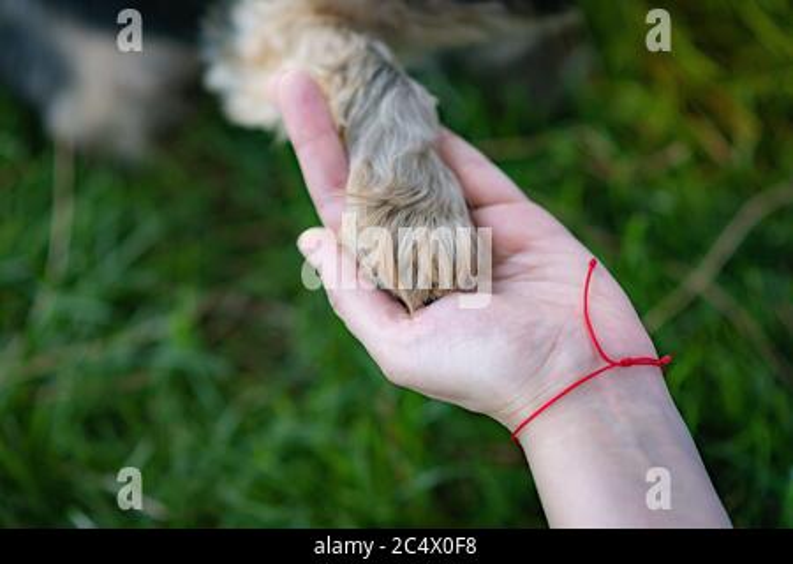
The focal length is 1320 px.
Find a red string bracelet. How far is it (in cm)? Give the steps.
Pixel: (601, 353)
Edges: (517, 439), (596, 261)
Apparent size = sqrt((596 - 517)**2 + (439 - 261)**2) = 195 px
True size ~ 7.5 cm
Depth = focal length * true size / apparent size = 1320 * 7.5 / 195 = 50.8 cm
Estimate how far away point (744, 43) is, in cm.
73.8
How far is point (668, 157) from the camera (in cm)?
73.0
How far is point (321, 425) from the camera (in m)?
0.650
